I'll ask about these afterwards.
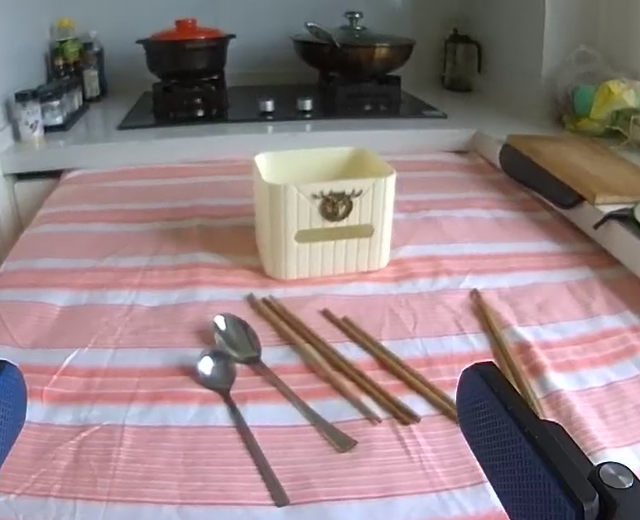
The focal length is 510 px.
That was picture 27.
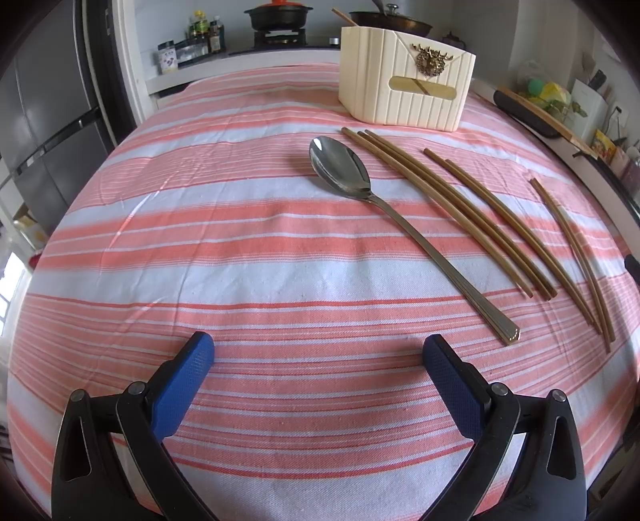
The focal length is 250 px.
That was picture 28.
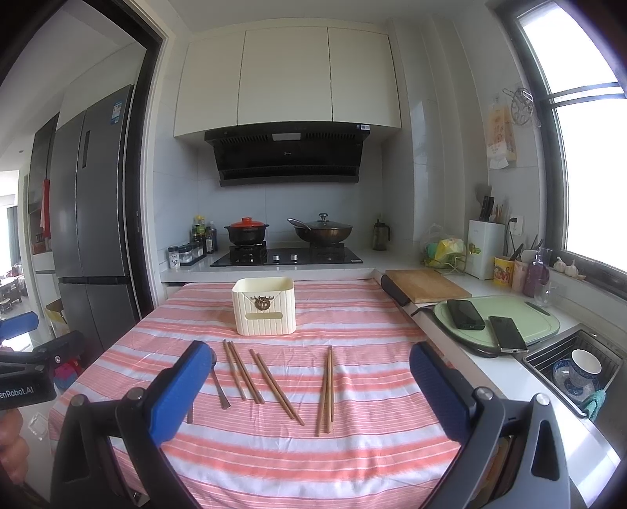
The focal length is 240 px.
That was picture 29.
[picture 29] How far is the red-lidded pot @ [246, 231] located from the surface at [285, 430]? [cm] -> About 107.2 cm.
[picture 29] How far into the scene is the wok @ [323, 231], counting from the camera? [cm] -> About 119.4 cm.
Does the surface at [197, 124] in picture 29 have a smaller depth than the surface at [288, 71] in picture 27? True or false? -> True.
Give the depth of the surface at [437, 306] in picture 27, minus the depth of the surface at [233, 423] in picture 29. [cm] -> 25.8 cm.
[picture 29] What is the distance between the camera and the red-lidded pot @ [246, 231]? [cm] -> About 123.9 cm.
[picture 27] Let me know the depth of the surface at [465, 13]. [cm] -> About 145.0 cm.
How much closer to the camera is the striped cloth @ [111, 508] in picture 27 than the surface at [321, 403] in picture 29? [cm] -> 5.9 cm.
